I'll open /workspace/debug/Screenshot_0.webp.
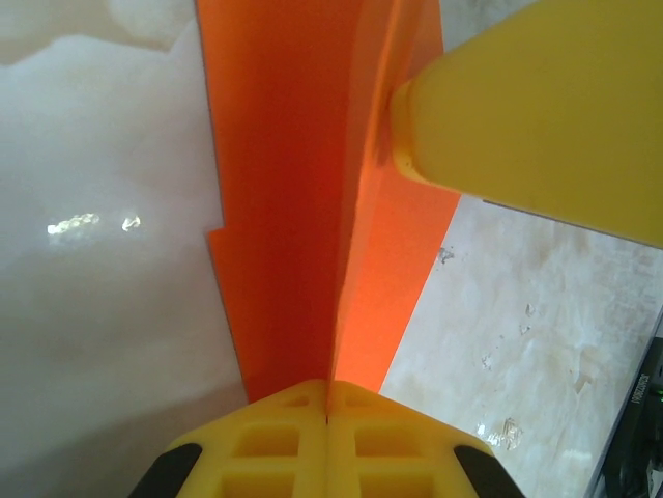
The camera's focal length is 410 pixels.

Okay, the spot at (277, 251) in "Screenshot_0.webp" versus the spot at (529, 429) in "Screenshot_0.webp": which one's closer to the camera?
the spot at (277, 251) in "Screenshot_0.webp"

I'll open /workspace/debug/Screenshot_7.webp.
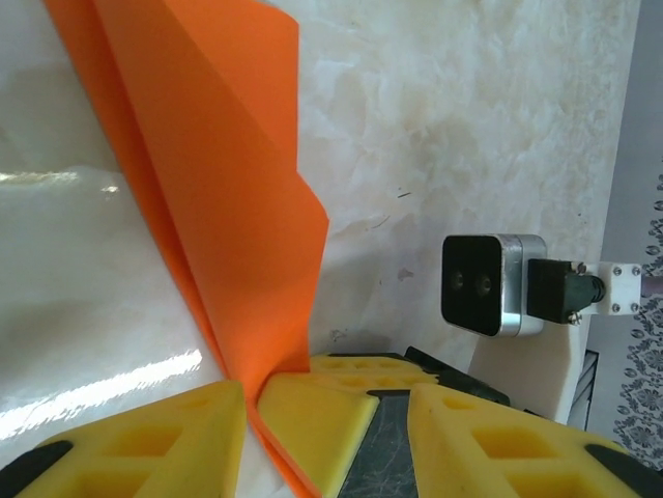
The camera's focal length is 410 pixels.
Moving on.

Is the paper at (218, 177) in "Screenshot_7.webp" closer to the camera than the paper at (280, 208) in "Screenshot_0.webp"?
no

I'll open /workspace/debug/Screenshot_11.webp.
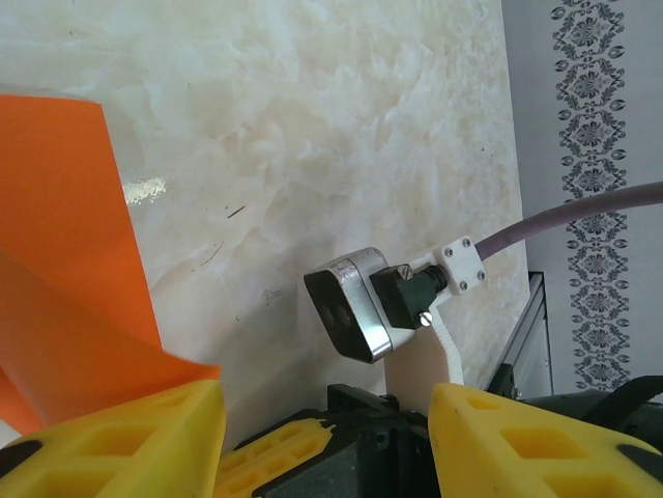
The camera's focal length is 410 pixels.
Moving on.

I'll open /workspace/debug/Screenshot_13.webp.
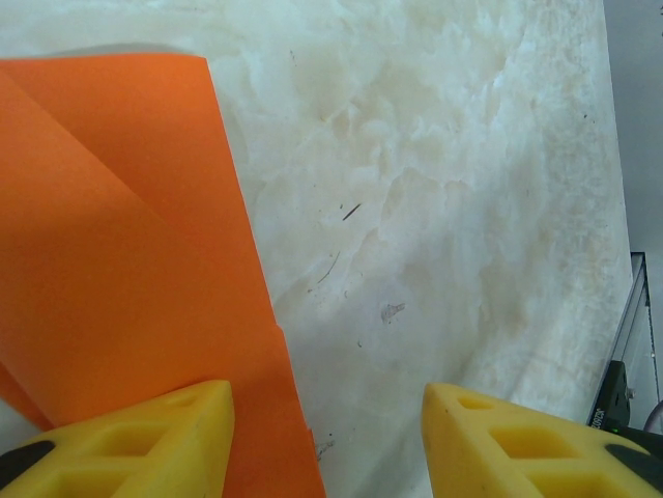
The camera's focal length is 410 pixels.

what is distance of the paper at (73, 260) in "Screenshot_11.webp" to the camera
approx. 11.8 centimeters

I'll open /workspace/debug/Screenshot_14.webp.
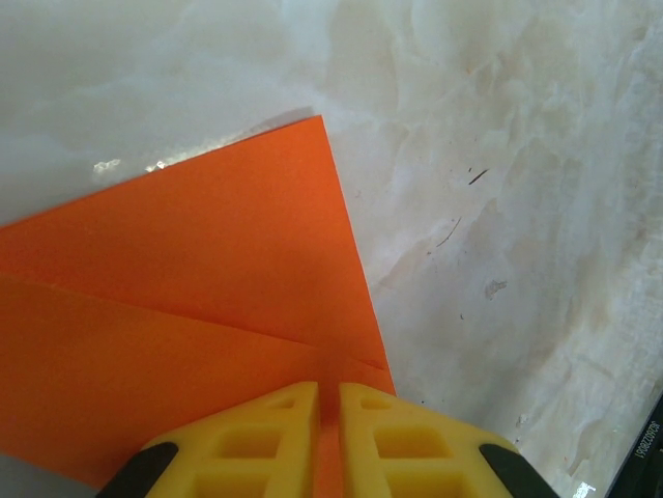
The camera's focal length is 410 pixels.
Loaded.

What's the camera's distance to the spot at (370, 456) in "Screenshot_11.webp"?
approx. 13.3 centimeters

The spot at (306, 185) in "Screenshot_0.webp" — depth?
approx. 10.0 centimeters

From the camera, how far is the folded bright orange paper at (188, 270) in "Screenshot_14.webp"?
approx. 7.0 centimeters

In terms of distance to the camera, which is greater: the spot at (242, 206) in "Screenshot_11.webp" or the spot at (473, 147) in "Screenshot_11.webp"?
the spot at (473, 147) in "Screenshot_11.webp"

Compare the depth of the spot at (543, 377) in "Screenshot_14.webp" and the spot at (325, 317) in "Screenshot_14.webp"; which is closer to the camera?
the spot at (325, 317) in "Screenshot_14.webp"

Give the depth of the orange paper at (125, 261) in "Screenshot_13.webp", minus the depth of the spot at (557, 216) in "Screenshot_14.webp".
-8.1 centimeters

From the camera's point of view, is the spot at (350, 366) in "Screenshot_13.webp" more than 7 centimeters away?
yes

